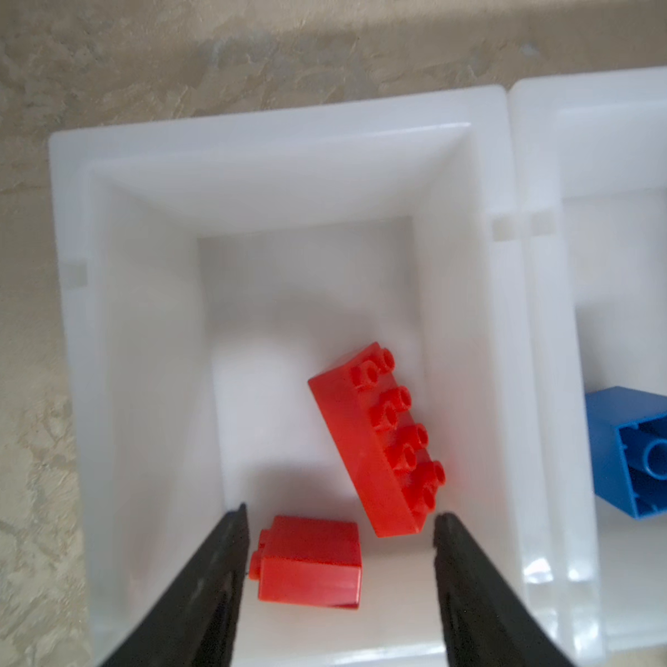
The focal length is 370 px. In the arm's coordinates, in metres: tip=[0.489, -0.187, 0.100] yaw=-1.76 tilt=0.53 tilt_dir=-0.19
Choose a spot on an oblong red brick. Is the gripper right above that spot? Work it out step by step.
Oblong red brick: pixel (376, 446)
Going straight down, the gripper lands at: (341, 455)
Error right in the image ≈ 0.013 m
Error up in the image ≈ 0.014 m
Image right, in the arm's axes = (cos(yaw), sin(yaw)) = (cos(-1.76), sin(-1.76)) = (-0.188, -0.982)
Image up, in the arm's axes = (-sin(yaw), cos(yaw)) = (0.982, -0.188)
Move = error right × image right + error up × image up = 0.013 × (-0.188, -0.982) + 0.014 × (0.982, -0.188) = (0.011, -0.015) m
New position = tip + move = (0.489, -0.187) + (0.011, -0.015) = (0.500, -0.202) m
Length of the move = √(0.011² + (-0.015)²) = 0.019 m
Lined up (within 0.02 m)? 0.019 < 0.02, so yes
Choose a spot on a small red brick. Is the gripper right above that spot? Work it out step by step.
Small red brick: pixel (309, 562)
Going straight down, the gripper lands at: (341, 455)
Error right in the image ≈ -0.011 m
Error up in the image ≈ -0.028 m
Image right, in the arm's axes = (cos(yaw), sin(yaw)) = (cos(-1.76), sin(-1.76)) = (-0.188, -0.982)
Image up, in the arm's axes = (-sin(yaw), cos(yaw)) = (0.982, -0.188)
Move = error right × image right + error up × image up = -0.011 × (-0.188, -0.982) + (-0.028) × (0.982, -0.188) = (-0.025, 0.016) m
New position = tip + move = (0.489, -0.187) + (-0.025, 0.016) = (0.464, -0.171) m
Length of the move = √((-0.025)² + 0.016²) = 0.030 m
Lined up (within 0.02 m)? 0.030 ≥ 0.02, so no
